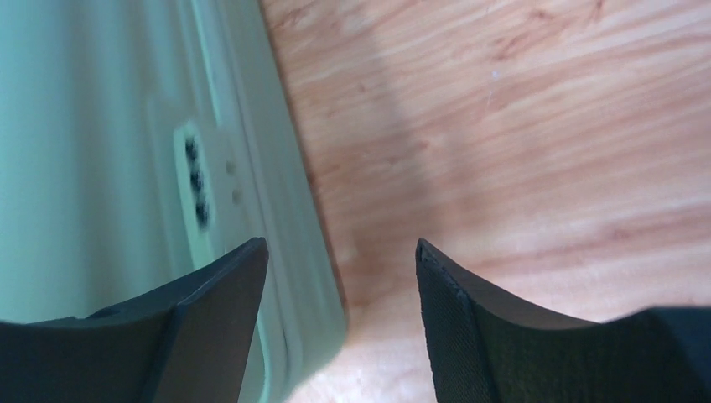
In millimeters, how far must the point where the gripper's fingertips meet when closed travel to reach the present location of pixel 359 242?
180

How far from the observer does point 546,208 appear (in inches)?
10.77

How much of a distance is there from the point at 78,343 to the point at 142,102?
0.560 ft

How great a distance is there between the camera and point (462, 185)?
0.982 feet

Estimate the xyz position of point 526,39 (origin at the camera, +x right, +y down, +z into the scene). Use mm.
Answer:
(144, -132, 295)

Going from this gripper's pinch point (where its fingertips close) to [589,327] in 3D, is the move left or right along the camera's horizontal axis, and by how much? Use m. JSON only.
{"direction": "right", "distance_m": 0.033}

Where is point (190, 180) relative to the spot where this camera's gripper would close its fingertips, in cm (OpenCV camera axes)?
(-7.8, -2.9, 3.7)

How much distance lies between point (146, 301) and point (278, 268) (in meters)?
0.154

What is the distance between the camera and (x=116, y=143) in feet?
0.557

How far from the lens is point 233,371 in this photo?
10.5cm

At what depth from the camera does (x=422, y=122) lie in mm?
319

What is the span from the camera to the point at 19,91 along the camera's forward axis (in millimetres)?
150

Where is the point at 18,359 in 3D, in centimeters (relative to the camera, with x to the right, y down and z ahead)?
(-3.9, 1.9, 4.2)

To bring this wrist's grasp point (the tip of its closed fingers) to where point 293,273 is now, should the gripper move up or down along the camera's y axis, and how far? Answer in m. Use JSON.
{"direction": "down", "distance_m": 0.032}

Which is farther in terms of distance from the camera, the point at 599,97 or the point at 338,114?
the point at 338,114

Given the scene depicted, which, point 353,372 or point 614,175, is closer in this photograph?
point 614,175

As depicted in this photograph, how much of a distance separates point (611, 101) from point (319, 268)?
261mm

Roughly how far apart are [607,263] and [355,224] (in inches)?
7.72

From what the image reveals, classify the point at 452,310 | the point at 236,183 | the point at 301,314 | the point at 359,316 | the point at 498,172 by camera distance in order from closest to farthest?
the point at 452,310 → the point at 236,183 → the point at 301,314 → the point at 498,172 → the point at 359,316

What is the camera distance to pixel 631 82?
263mm

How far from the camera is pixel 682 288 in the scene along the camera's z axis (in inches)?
9.33

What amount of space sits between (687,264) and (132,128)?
34.6cm

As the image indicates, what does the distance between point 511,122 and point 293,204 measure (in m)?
0.190

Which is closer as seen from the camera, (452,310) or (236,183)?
(452,310)

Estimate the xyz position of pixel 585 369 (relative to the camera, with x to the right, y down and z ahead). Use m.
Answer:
(0.028, 0.020, 0.043)

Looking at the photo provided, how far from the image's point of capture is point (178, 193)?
0.185 metres

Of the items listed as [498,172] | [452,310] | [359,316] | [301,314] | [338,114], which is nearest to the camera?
[452,310]
